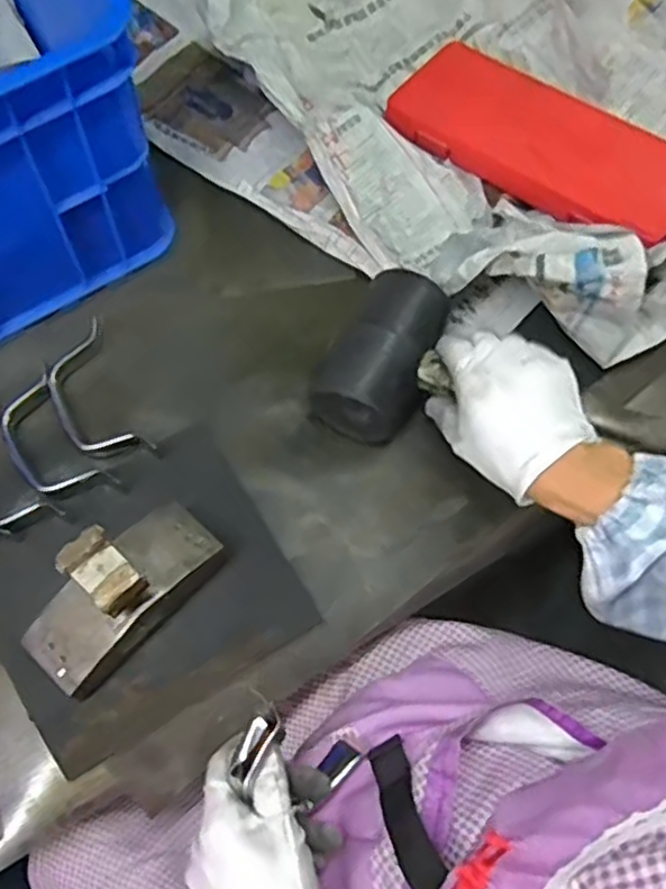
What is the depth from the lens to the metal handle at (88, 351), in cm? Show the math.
Opposite edges: (93, 318), (155, 452)
Real span parallel to the image plane: about 11.4 cm
Span in the image = sqrt((155 - 93)^2 + (452 - 318)^2) = 148 px
Focal length: about 750 px
Distance = focal length * real span / span in the image = 750 * 11.4 / 148 = 57.8 cm
